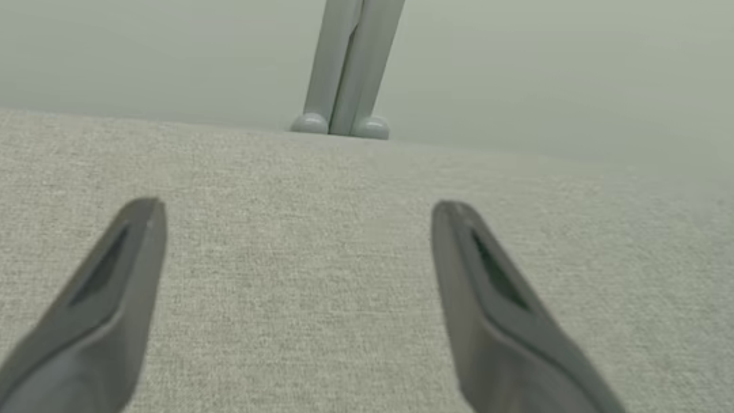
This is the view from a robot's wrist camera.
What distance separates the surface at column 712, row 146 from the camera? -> about 868 mm
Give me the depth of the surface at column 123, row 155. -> about 310 mm
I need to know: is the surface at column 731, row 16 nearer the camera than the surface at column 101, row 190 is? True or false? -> false
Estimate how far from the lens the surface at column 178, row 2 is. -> about 581 mm
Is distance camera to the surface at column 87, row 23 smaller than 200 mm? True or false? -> false
